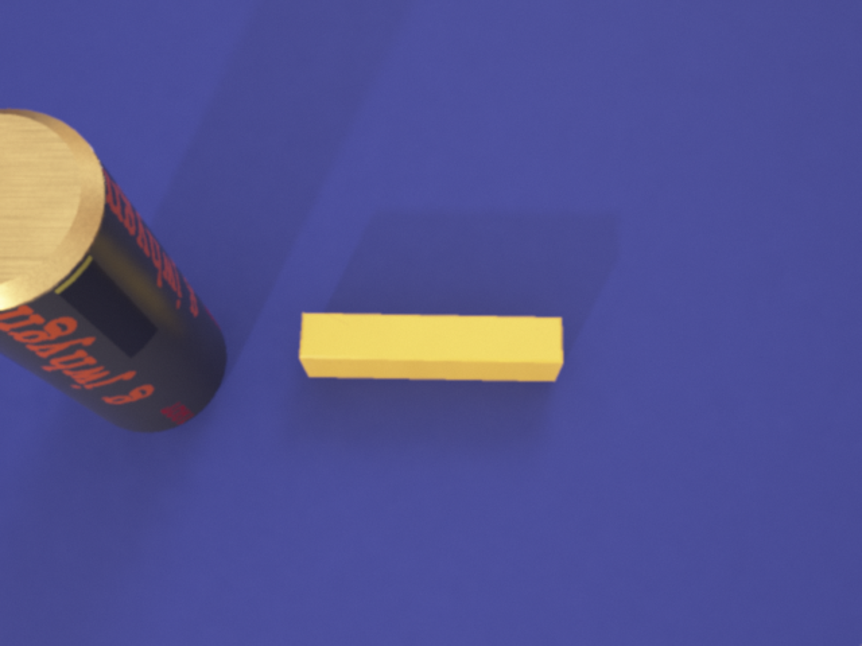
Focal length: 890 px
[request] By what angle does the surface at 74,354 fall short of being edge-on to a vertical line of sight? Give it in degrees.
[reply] 0
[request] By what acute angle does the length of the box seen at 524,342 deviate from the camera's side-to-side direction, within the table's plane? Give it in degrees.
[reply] 1
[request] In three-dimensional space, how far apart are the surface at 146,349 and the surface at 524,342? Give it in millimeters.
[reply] 125
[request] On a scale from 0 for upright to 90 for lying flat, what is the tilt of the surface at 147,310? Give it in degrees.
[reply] 0
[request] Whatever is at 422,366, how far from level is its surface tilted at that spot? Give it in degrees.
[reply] 89
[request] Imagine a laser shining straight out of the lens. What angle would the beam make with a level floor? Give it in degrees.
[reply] 71
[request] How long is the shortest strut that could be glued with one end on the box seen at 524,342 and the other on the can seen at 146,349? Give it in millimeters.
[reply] 30
